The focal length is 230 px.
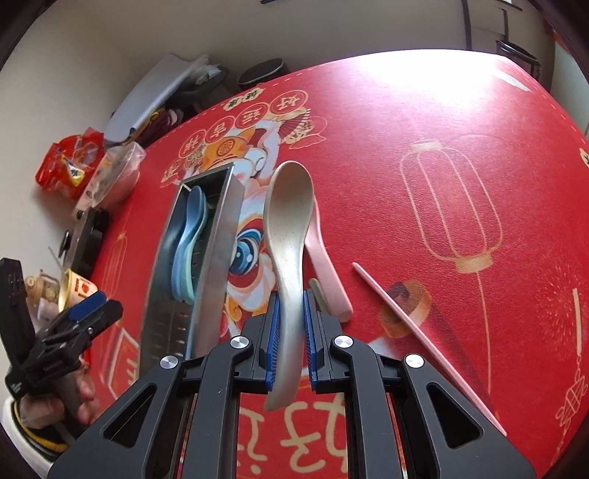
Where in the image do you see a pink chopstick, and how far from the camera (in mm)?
(421, 335), 140 mm

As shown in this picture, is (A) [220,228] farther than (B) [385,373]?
Yes

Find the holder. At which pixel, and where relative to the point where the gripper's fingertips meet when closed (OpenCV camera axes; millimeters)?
(217, 251), offset (-73, -30, 89)

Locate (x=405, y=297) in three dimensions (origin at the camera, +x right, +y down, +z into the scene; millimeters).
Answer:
(92, 42, 162)

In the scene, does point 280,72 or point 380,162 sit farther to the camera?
point 280,72

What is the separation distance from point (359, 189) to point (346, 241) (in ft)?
0.191

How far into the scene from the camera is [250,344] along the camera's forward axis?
0.076 m

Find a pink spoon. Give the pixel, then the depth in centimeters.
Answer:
[324, 258], 18.2 centimeters

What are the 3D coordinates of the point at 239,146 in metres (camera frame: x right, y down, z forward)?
(-0.080, -0.155, 0.331)

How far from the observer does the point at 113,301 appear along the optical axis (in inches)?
5.69

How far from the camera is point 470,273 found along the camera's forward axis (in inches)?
5.69

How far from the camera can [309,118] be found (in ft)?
0.974

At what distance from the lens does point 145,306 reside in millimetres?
213

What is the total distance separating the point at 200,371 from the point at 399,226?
0.613ft

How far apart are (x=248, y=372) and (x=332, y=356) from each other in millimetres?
30

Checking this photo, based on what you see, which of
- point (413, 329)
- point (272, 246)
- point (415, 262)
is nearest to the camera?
point (272, 246)

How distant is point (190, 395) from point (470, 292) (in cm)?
19.8

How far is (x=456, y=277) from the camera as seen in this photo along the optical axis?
0.149m

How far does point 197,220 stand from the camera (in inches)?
10.28

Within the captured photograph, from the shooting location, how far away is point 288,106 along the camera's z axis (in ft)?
1.091

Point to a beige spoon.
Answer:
(289, 221)
